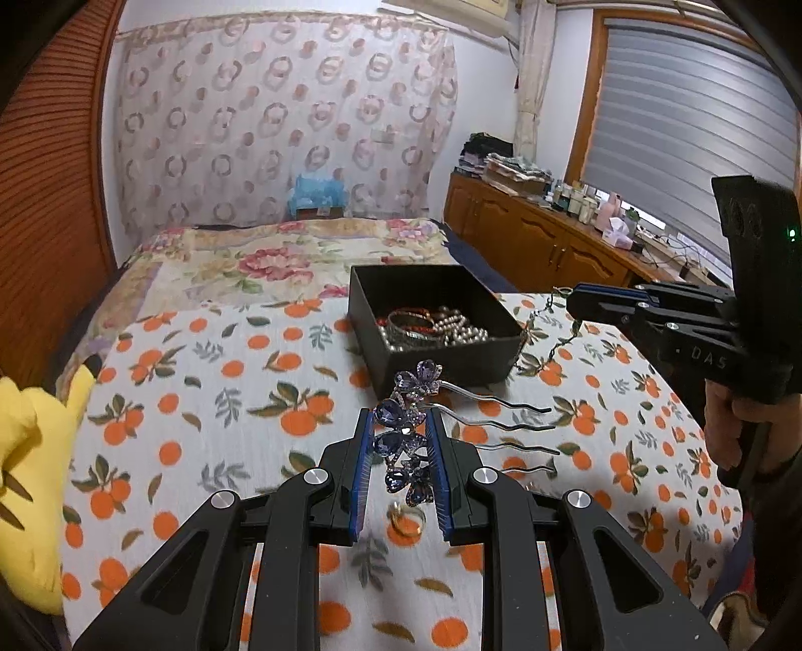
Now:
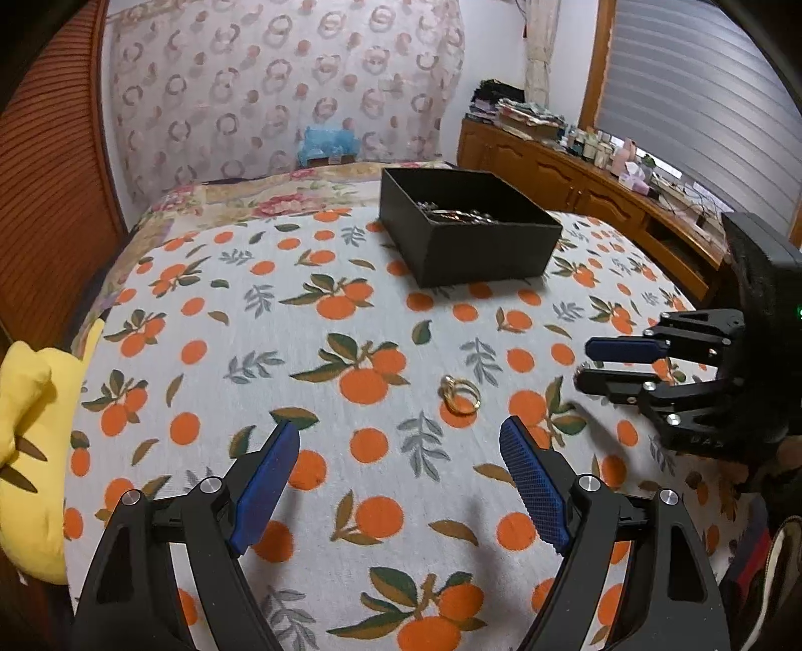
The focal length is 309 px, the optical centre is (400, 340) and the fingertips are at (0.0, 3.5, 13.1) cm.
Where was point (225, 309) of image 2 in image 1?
[197, 412]
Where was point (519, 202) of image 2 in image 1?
[487, 302]
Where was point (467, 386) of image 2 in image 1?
[414, 510]
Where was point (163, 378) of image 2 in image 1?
[144, 474]
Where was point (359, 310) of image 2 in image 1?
[319, 427]
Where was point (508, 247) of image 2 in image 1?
[468, 362]
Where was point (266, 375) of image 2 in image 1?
[235, 488]
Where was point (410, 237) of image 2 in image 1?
[371, 348]
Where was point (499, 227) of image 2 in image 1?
[458, 346]
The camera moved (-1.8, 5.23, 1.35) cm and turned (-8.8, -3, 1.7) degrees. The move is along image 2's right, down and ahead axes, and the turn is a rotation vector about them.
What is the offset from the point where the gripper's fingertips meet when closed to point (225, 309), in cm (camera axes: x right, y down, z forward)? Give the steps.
Match in image 1: (197, 412)
Lens distortion: too large to triangulate
Estimated depth ≈ 20.2 cm
Right of the camera ≈ -13.0 cm
Down from the camera ≈ -2.4 cm
From the fingertips = (right, down, depth) − fingertips = (-13.0, -2.4, 20.2) − (0.0, 3.5, 13.1) = (-13.0, -5.9, 7.1) cm
Would the fingertips close on that exact spot? no
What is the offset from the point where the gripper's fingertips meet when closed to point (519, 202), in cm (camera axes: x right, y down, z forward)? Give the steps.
Match in image 1: (487, 302)
Lens distortion: too large to triangulate
Estimated depth ≈ 27.0 cm
Right of the camera ≈ 11.8 cm
Down from the camera ≈ -13.9 cm
From the fingertips = (right, down, depth) − fingertips = (11.8, -13.9, 27.0) − (0.0, 3.5, 13.1) = (11.8, -17.4, 13.9) cm
Would the fingertips close on that exact spot? no
